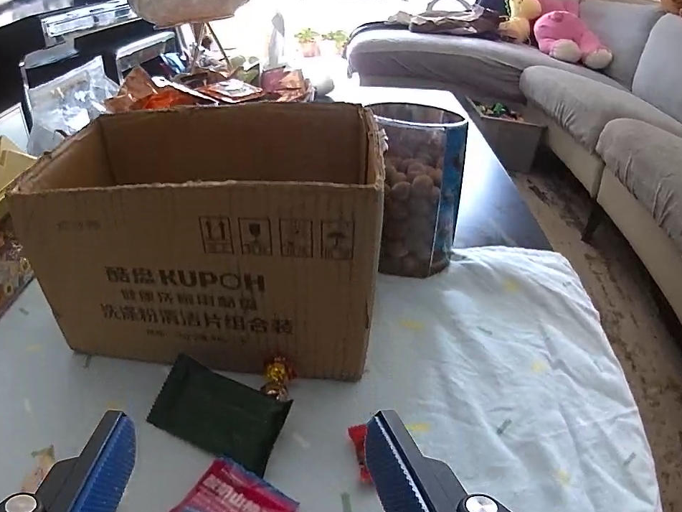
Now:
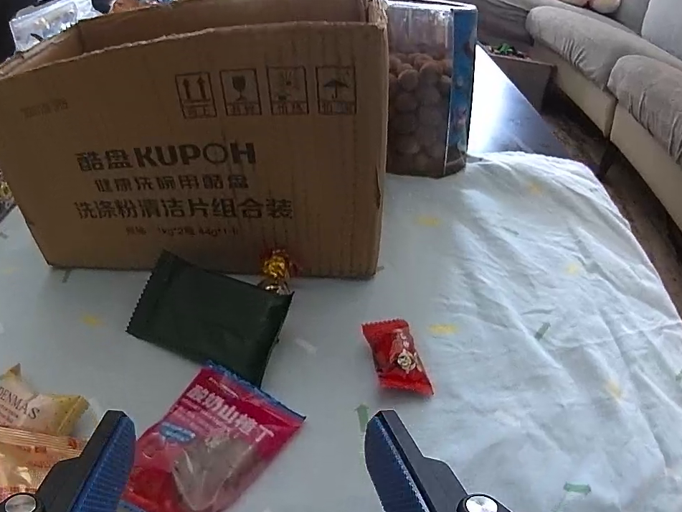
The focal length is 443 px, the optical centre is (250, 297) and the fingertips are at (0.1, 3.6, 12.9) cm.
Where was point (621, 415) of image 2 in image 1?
[566, 499]
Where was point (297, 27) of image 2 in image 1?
[308, 188]
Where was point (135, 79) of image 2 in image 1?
[163, 214]
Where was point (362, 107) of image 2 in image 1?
[358, 254]
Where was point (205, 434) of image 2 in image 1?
out of view
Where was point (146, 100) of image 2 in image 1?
[172, 234]
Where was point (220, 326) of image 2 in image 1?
[229, 425]
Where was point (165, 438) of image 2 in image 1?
out of view
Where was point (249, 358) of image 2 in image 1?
[254, 455]
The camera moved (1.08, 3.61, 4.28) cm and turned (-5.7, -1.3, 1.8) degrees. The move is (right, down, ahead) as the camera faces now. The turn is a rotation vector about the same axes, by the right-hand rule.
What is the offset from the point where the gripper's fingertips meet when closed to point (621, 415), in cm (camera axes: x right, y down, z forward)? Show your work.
In image 1: (566, 499)
Lens distortion: too large to triangulate
Depth by eye ≈ 16.2 cm
Right of the camera ≈ 19.1 cm
Down from the camera ≈ 6.1 cm
Offset = (right, down, depth) - fingertips = (19.1, 6.1, 16.2) - (0.1, 3.6, 12.9) = (19.0, 2.5, 3.3) cm
If I closed now, would that point be between the fingertips? no
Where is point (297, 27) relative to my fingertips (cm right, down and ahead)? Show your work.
In image 1: (308, 188)
Lens distortion: too large to triangulate
Depth by eye ≈ 15.4 cm
Right of the camera ≈ 1.9 cm
Down from the camera ≈ -10.9 cm
Offset = (right, down, depth) - fingertips = (1.9, -10.9, 15.4) - (0.1, 3.6, 12.9) = (1.8, -14.5, 2.5) cm
If I closed now, would that point be between the fingertips? no
